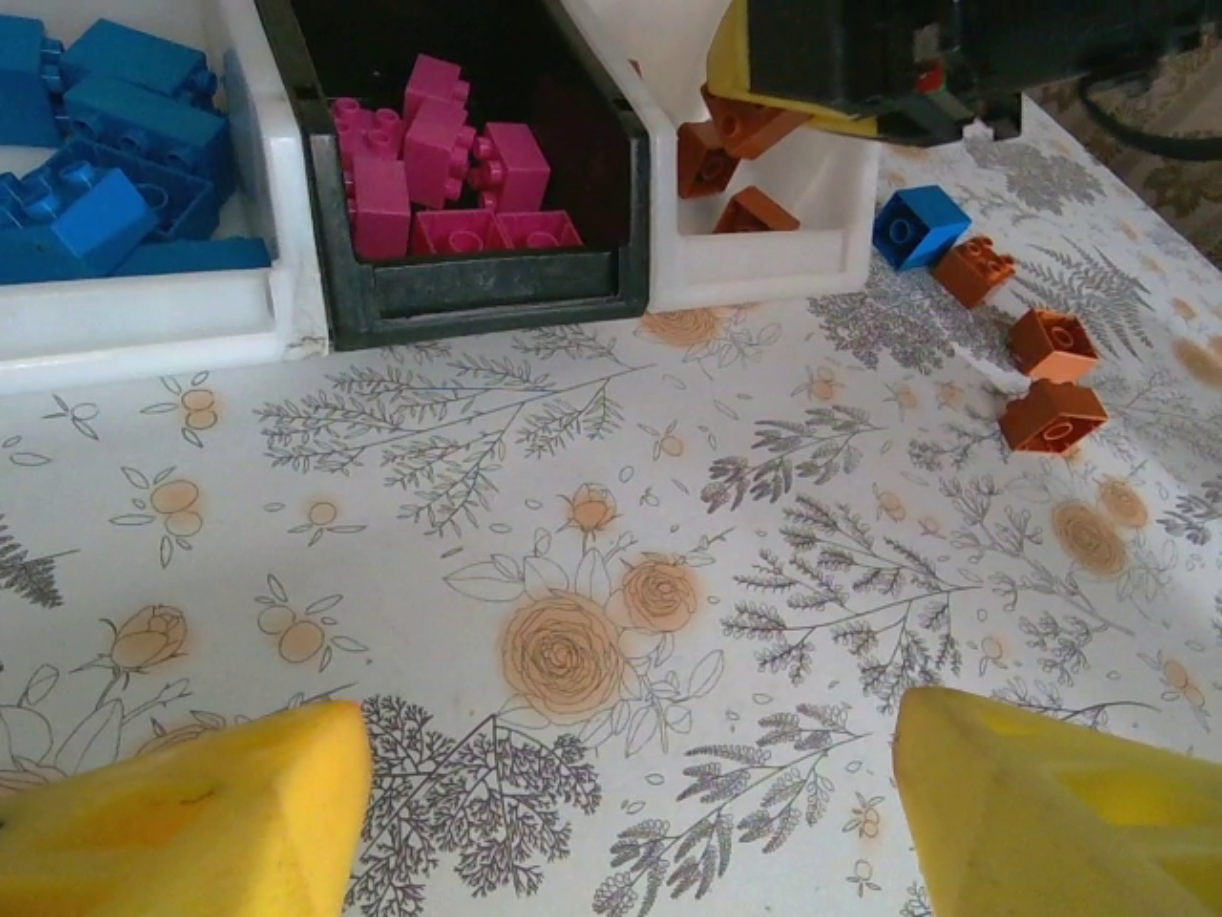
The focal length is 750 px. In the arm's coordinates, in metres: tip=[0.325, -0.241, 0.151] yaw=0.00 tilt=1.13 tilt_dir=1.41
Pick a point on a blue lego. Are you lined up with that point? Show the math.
Blue lego: pixel (921, 224)
Spot straight below the gripper: (476, 884)
Error right in the image ≈ 0.200 m
Error up in the image ≈ 0.313 m
Image right, in the arm's axes = (cos(yaw), sin(yaw)) = (cos(0.00), sin(0.00)) = (1.000, 0.000)
Image up, in the arm's axes = (-sin(yaw), cos(yaw)) = (0.000, 1.000)
Move = error right × image right + error up × image up = 0.200 × (1.000, 0.000) + 0.313 × (0.000, 1.000) = (0.200, 0.313) m
Goal = tip + move = (0.325, -0.241) + (0.200, 0.313) = (0.525, 0.072) m
Length of the move = √(0.200² + 0.313²) = 0.371 m
Lined up (within 0.02 m)? 0.371 ≥ 0.02, so no
